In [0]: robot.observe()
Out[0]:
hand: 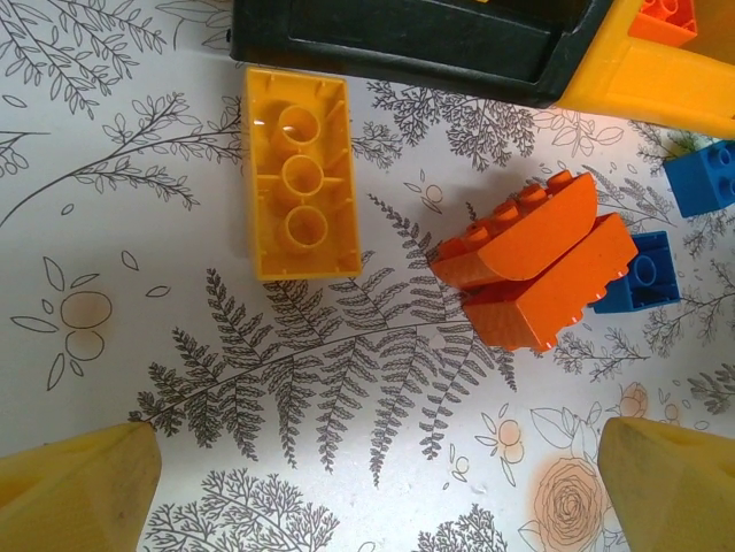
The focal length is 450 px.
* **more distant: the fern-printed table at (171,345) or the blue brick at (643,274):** The blue brick
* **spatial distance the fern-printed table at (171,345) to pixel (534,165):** 16.5 cm
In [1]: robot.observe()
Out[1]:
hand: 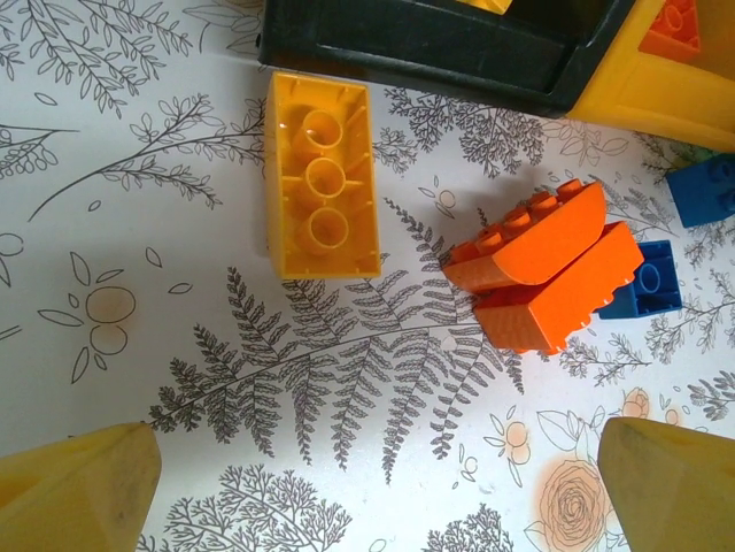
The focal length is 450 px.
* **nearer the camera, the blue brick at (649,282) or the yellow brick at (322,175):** The yellow brick
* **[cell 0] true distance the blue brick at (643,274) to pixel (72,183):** 21.8 cm
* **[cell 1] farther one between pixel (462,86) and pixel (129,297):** Pixel (462,86)
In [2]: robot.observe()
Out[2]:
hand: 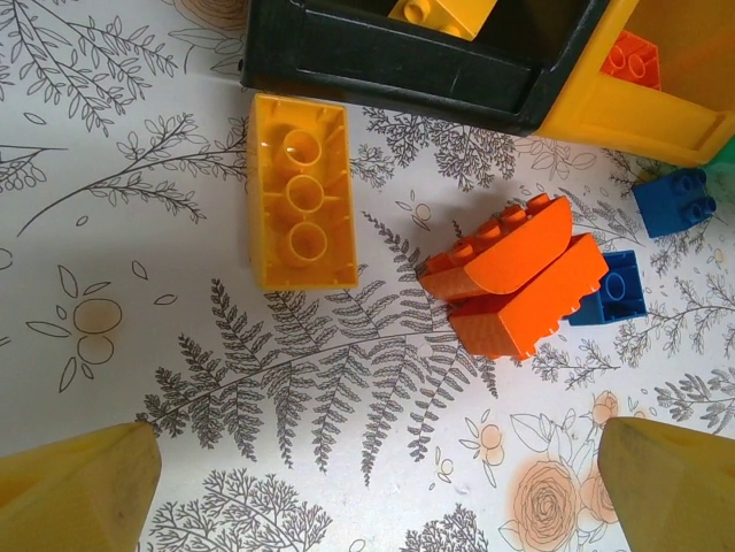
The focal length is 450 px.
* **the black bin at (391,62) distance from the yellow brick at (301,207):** 5.7 cm
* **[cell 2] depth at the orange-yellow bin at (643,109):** 19.8 cm
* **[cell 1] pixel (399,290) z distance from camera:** 16.9 cm
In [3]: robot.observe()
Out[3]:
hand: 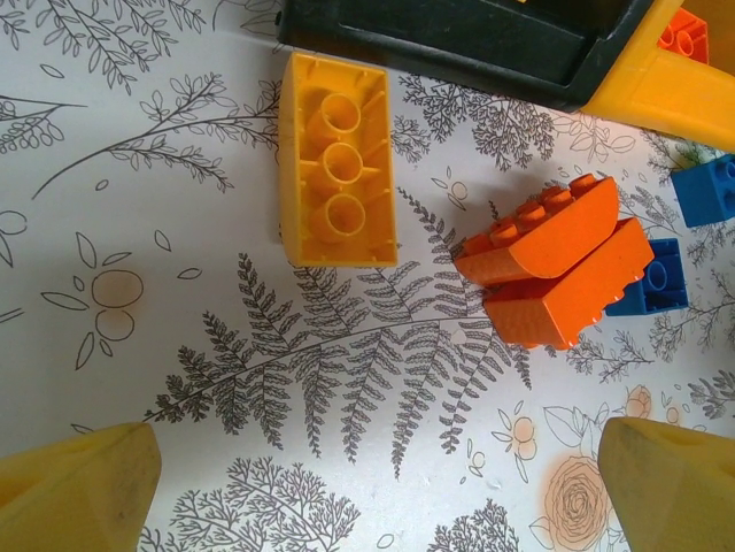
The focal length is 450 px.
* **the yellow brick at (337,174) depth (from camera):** 14.1 cm
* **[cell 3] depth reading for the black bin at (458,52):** 14.4 cm
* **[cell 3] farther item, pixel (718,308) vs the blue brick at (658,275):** Pixel (718,308)
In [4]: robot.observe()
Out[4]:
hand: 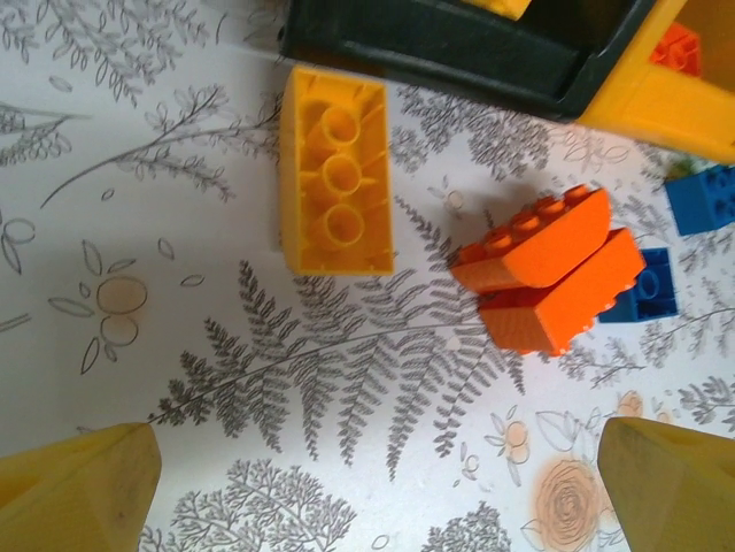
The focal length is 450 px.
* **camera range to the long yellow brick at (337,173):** 14.3 cm
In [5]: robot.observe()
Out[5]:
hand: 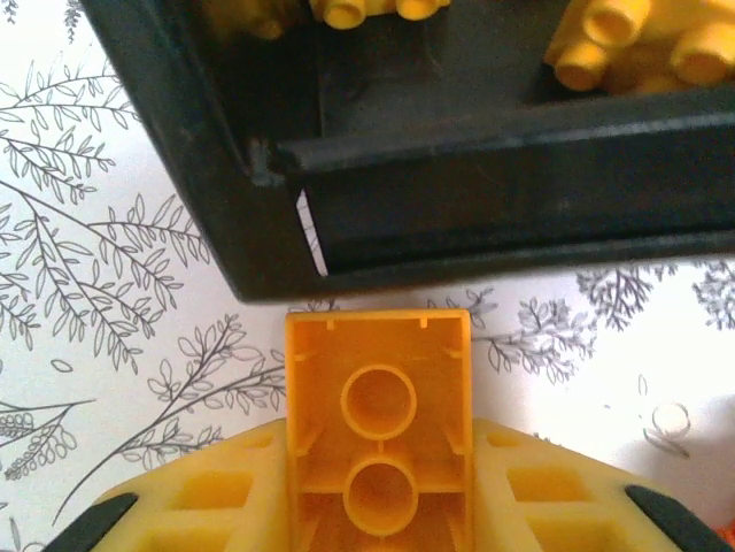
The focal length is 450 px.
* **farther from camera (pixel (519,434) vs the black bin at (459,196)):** Pixel (519,434)
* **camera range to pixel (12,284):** 11.1 cm
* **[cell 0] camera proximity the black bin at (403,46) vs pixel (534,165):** The black bin at (403,46)
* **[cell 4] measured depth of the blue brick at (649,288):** 20.2 cm
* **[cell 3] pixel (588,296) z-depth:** 16.0 cm
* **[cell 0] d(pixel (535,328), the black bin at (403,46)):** 10.1 cm
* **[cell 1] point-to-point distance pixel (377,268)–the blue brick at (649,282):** 13.6 cm
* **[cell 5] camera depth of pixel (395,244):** 6.5 cm
